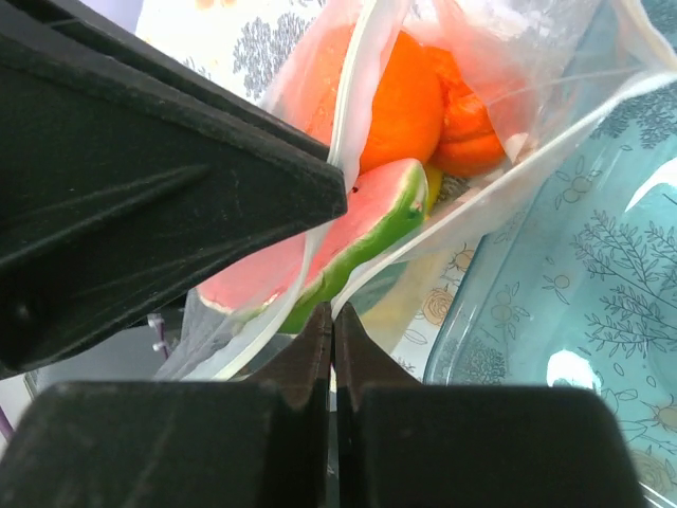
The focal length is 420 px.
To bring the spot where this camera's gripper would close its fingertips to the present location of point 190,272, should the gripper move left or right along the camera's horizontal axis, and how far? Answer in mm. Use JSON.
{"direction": "left", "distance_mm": 32}

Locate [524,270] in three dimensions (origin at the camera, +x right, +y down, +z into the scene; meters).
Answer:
(0.117, 0.007, 0.262)

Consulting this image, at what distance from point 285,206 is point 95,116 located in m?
0.040

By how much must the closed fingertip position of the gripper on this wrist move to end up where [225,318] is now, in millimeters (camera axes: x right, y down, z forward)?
(-45, 5, 23)

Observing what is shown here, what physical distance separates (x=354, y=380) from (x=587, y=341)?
0.719 ft

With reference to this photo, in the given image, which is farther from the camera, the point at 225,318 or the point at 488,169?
the point at 488,169

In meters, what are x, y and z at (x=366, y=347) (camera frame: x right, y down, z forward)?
(0.007, 0.021, 0.100)

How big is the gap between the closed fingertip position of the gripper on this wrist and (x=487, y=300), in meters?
0.163

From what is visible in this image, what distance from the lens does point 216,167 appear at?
83mm

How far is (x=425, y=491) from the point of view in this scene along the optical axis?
29 mm

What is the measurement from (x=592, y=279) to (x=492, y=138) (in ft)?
0.333

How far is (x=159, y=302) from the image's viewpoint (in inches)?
3.55

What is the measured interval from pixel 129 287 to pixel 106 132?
3.4cm

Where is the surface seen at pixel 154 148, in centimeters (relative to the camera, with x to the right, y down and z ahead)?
(-3.4, -2.0, 7.6)

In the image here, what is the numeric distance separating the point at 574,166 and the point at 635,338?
0.103 meters

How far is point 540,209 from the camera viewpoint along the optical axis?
0.255 metres

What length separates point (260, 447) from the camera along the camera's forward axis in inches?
1.28

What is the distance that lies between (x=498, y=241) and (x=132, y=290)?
235 mm

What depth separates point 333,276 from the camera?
0.197 metres

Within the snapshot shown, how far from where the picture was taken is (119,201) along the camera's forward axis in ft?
0.253

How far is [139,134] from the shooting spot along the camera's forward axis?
7.4cm

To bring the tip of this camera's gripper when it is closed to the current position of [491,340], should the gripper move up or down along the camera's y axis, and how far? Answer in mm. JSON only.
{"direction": "down", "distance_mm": 35}

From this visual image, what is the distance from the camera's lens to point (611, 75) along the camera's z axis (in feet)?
0.754

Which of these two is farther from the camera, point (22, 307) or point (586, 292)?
point (586, 292)

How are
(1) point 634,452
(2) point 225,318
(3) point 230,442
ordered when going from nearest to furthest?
(3) point 230,442 → (2) point 225,318 → (1) point 634,452

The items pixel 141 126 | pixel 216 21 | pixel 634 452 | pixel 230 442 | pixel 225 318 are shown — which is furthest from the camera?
pixel 216 21
